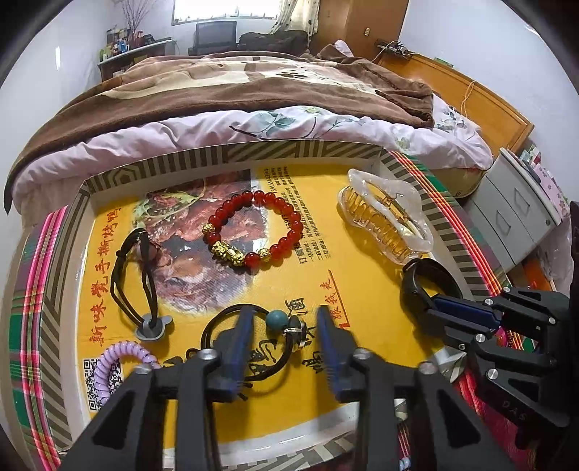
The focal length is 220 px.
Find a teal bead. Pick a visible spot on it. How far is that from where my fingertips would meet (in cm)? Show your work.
Where the fingertips would meet: at (286, 311), depth: about 13.1 cm
Teal bead: at (274, 318), depth: about 12.1 cm
Forward = object depth - fingertip depth = 12.1 - 13.1 = -1.0 cm
Right of the fingertips: about -0.7 cm
Down from the fingertips: about 0.2 cm
Total distance = sqrt(forward^2 + right^2 + down^2) = sqrt((-1.0)^2 + (-0.7)^2 + 0.2^2) = 1.2 cm
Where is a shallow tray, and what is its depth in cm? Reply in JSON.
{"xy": [232, 154], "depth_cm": 19.0}
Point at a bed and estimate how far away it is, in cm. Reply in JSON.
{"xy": [253, 98], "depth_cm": 46.7}
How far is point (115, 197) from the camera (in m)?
0.167
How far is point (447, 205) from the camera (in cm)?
24.5
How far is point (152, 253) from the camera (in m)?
0.138
